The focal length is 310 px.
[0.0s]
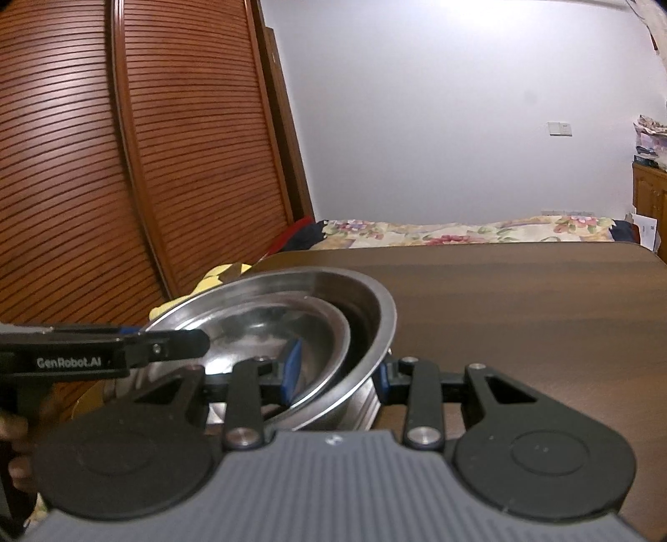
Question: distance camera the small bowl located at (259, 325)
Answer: 203 mm

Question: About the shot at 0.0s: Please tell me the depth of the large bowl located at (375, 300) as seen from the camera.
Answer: 159 mm

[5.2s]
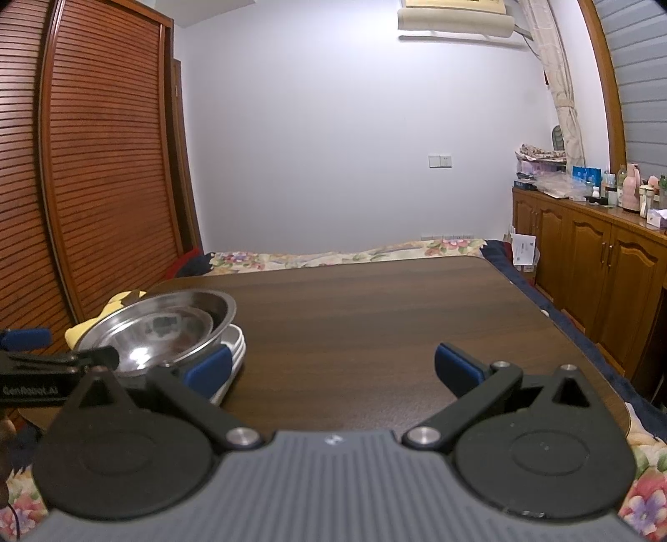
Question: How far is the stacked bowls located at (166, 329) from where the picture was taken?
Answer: 297 mm

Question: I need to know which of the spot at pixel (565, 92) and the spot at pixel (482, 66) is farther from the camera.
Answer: the spot at pixel (482, 66)

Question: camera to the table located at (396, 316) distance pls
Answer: 382 mm

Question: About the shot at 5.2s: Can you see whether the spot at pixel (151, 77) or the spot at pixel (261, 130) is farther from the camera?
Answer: the spot at pixel (261, 130)

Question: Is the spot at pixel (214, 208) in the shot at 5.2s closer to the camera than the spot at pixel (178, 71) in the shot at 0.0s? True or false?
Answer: false

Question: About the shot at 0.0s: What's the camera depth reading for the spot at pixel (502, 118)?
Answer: 1645 mm

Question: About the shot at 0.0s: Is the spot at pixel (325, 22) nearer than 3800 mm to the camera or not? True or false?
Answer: true

